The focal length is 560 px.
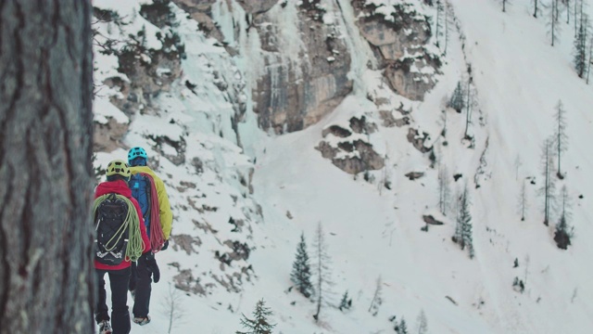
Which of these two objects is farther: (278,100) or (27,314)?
(278,100)

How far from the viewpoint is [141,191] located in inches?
239

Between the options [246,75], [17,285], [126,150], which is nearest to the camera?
[17,285]

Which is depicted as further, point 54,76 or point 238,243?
point 238,243

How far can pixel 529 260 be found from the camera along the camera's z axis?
40938 mm

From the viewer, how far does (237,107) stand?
39.8 meters

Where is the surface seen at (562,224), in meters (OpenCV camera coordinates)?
(20.23, 4.33, 42.81)

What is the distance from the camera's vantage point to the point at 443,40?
59969mm

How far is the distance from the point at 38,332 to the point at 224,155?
3030cm

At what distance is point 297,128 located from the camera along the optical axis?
5003 cm

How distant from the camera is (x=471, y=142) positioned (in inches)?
2004

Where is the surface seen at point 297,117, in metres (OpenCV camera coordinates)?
(0.12, -4.39, 49.94)

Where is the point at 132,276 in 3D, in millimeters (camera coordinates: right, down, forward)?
(-2007, 1347, 6918)

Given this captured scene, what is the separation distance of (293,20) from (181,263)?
1326 inches

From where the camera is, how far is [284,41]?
49812 millimetres

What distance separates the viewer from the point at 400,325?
92.9ft

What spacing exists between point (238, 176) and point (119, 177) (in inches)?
1134

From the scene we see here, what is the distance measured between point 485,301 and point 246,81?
25.1 metres

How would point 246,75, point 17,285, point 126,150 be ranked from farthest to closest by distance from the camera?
point 246,75
point 126,150
point 17,285

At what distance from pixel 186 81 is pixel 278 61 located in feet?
58.6

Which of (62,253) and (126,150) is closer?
(62,253)

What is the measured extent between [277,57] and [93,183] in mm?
48223

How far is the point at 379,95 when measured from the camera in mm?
51594
